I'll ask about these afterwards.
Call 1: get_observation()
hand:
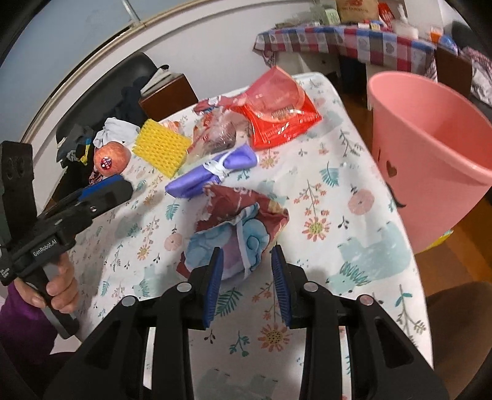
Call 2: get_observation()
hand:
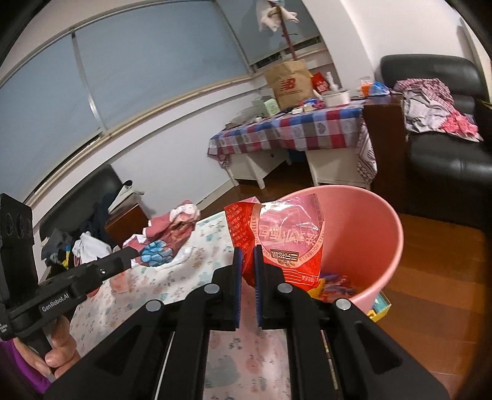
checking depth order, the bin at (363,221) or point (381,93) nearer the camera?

the bin at (363,221)

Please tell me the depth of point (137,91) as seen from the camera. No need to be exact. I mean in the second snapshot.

112 cm

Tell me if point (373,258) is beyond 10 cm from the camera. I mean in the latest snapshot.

yes

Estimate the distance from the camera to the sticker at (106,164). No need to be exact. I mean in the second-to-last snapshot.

30 cm

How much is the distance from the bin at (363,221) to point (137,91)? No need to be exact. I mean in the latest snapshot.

164 cm

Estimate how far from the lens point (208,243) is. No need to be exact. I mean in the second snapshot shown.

37 cm

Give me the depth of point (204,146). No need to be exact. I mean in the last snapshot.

163 cm

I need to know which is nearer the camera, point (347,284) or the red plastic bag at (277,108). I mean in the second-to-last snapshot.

point (347,284)

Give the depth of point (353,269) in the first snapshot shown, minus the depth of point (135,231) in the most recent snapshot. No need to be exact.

-55 cm

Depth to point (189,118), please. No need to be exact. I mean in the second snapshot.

148 cm

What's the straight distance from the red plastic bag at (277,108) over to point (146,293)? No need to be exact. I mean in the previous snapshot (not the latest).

25 cm

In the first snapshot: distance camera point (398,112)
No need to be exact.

21 cm

